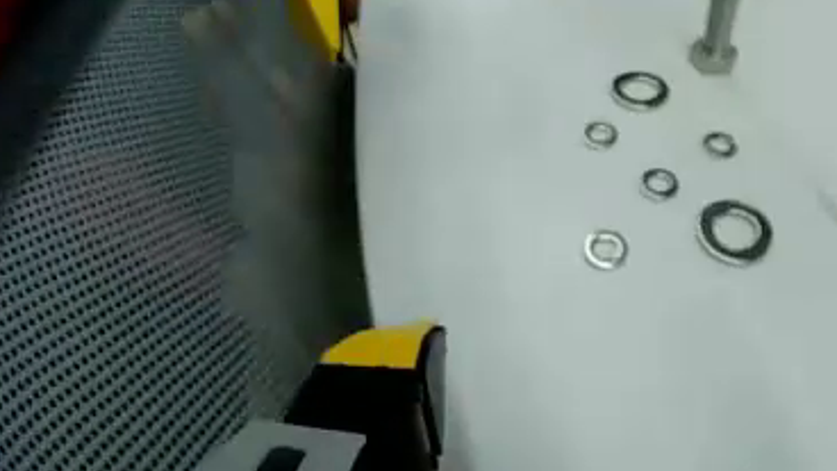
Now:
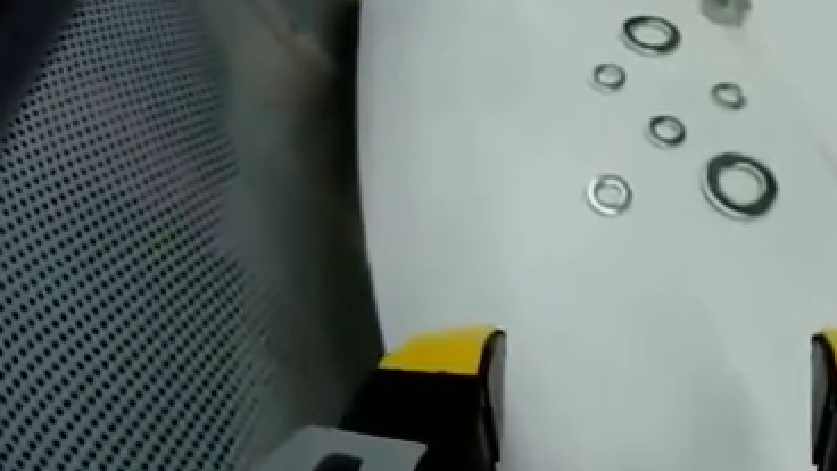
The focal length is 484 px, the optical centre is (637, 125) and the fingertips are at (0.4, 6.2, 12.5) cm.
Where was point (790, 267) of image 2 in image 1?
[790, 308]
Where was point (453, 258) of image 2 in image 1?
[456, 315]
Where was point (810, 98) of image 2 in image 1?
[801, 140]
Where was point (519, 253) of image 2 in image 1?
[519, 309]
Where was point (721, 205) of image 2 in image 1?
[717, 252]
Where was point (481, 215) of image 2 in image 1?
[480, 273]
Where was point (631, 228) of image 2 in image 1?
[628, 282]
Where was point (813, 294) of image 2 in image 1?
[813, 332]
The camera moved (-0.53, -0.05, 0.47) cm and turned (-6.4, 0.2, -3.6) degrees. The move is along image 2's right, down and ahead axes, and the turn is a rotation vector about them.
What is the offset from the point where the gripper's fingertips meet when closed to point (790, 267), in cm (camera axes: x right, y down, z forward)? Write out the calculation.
In image 1: (790, 308)
Lens distortion: large, but it has little effect on this depth
Without the rotation = (790, 308) rotated by (6.4, -0.2, 3.6) degrees = (773, 257)
Parallax in x = 773 - 790 = -17 px
Pixels from centre = 773 - 637 = 136 px
Depth = (focal length × move right - pixels from centre × move ahead) / parallax = (484 × (-0.53) - 136 × 0.47) / (-17) = (-256.52 - 63.92) / (-17) = -320.44 / (-17) = 18.8 cm
Right of the camera ≈ 6.4 cm
Down from the camera ≈ 5.9 cm
Offset = (right, down, depth) - fingertips = (6.4, 5.9, 18.8) - (0.4, 6.2, 12.5) = (6.0, -0.3, 6.3) cm
If I closed now, would that point be between the fingertips? no
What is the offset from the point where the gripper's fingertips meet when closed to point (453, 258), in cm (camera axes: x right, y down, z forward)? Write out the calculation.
In image 1: (456, 315)
Lens distortion: too large to triangulate
Estimated depth ≈ 17.3 cm
Right of the camera ≈ -7.1 cm
Down from the camera ≈ 5.1 cm
Offset = (right, down, depth) - fingertips = (-7.1, 5.1, 17.3) - (0.4, 6.2, 12.5) = (-7.5, -1.1, 4.8) cm
If I closed now, would that point be between the fingertips? no
